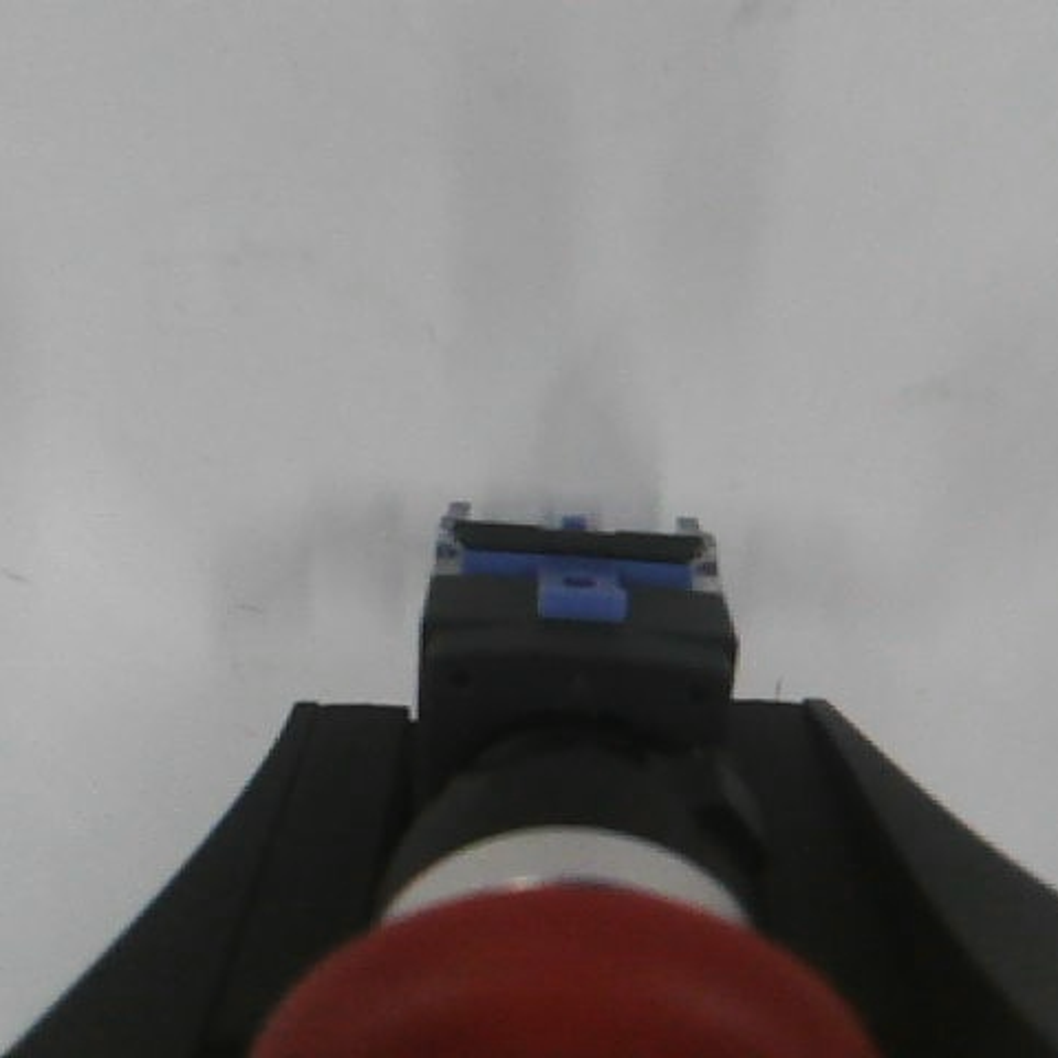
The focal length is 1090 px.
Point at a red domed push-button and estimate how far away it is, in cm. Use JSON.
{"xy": [554, 970], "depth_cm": 6.2}
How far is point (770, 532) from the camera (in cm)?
15.5
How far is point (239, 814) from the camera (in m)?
0.095
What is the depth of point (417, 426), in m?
0.148
